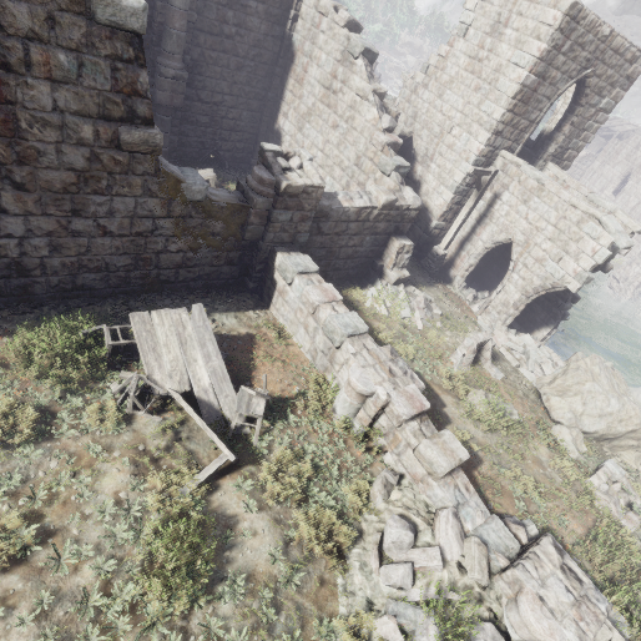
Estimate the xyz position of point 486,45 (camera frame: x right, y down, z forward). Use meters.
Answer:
(6.24, -10.29, 15.41)

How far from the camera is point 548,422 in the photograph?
38.0ft

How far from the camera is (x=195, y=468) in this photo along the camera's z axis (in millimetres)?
6654

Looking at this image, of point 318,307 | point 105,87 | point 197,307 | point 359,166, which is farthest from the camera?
point 359,166

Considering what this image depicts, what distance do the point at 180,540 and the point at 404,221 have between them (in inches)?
453

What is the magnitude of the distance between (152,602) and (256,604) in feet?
4.60

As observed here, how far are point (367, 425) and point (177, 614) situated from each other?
4.68 m

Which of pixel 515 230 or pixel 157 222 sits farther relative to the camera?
pixel 515 230

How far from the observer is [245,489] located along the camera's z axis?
6.80m

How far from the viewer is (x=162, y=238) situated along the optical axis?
9270 mm

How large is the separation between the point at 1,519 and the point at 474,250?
17173mm

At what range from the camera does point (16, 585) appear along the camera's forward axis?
16.0ft

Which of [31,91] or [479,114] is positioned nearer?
[31,91]

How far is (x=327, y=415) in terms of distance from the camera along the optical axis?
29.0 ft

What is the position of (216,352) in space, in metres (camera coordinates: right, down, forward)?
(-2.17, 0.67, 8.28)

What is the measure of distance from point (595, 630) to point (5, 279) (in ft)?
39.3

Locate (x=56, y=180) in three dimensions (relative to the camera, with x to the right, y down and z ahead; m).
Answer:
(-4.76, -2.52, 7.29)

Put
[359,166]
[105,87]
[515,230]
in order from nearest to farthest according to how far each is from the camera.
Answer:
[105,87] → [359,166] → [515,230]

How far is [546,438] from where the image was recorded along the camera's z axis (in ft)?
35.4

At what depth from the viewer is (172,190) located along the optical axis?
27.9 ft

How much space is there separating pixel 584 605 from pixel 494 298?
12052 mm

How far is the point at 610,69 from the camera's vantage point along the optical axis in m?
15.5

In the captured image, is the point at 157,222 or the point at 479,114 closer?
the point at 157,222
